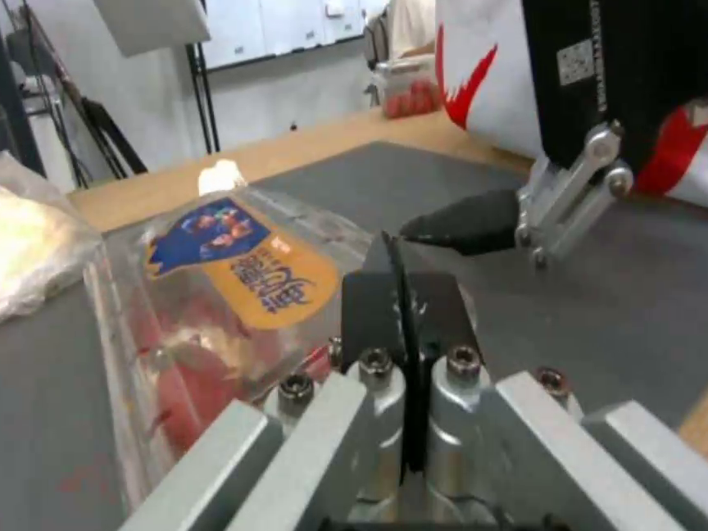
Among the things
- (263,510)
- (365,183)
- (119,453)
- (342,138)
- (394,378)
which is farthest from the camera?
(342,138)

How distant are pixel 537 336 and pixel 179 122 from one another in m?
2.95

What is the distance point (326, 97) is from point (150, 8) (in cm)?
189.5

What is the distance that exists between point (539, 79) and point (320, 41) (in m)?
3.08

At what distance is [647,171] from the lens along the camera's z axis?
0.815 feet

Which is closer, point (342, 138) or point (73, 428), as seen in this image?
point (73, 428)

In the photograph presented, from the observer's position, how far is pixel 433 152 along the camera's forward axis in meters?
0.44

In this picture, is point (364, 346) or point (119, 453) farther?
point (119, 453)

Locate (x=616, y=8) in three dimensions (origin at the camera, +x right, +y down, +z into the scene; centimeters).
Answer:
(8.3, -6.1, 12.3)

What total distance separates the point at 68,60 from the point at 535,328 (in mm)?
2925

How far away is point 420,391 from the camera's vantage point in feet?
0.32

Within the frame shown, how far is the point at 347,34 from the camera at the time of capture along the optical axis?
10.107 feet

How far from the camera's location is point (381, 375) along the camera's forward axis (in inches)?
3.54

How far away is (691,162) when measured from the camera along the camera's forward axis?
22.7 centimetres

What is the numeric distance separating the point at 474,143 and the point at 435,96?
0.23m

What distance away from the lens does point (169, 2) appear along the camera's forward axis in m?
1.46

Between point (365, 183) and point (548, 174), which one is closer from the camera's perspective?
point (548, 174)

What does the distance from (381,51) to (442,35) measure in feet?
6.25

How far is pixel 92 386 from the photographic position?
0.623 ft

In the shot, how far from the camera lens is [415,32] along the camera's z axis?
1.94m

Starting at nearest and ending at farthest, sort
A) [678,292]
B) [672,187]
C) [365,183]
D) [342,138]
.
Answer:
[678,292] < [672,187] < [365,183] < [342,138]

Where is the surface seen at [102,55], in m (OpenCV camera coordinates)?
(-1.535, -0.962, 2.407)

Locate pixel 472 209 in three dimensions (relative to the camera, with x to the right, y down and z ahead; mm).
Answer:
(57, -20, 191)
